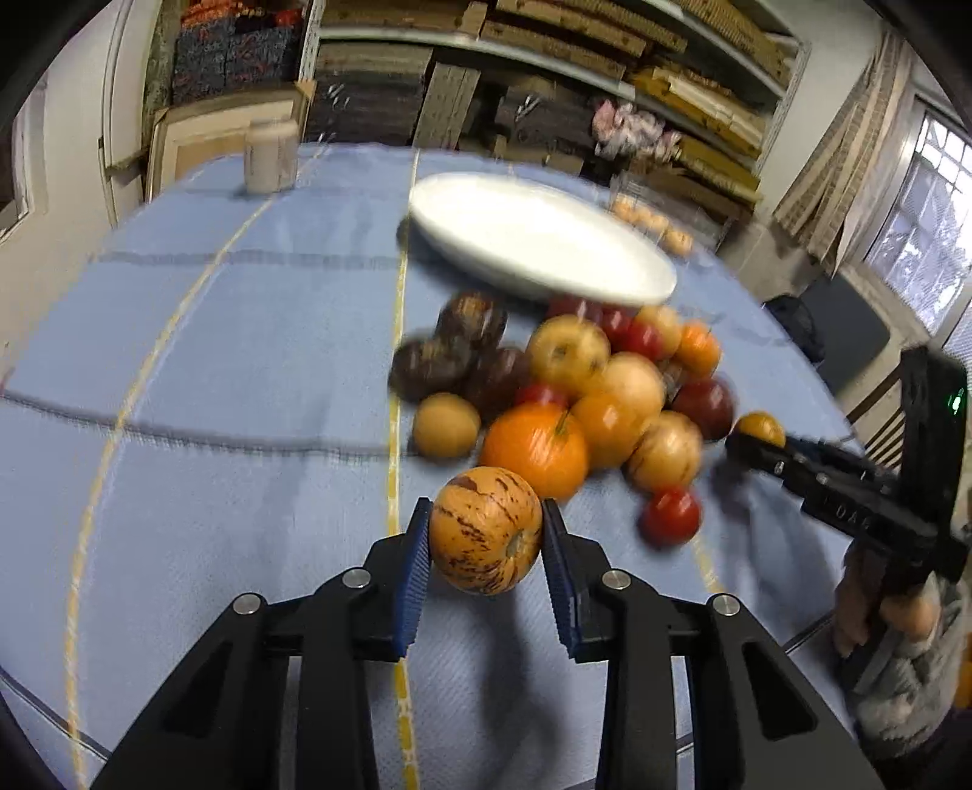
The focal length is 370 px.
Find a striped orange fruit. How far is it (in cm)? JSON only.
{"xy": [486, 536], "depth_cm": 9.2}
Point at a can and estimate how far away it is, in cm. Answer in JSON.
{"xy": [269, 155], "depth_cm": 27.5}
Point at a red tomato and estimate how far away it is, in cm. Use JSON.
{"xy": [668, 518], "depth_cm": 15.3}
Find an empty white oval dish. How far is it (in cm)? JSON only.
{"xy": [540, 244], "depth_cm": 34.1}
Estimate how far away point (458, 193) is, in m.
0.345
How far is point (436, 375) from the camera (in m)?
0.174
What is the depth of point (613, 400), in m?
0.180
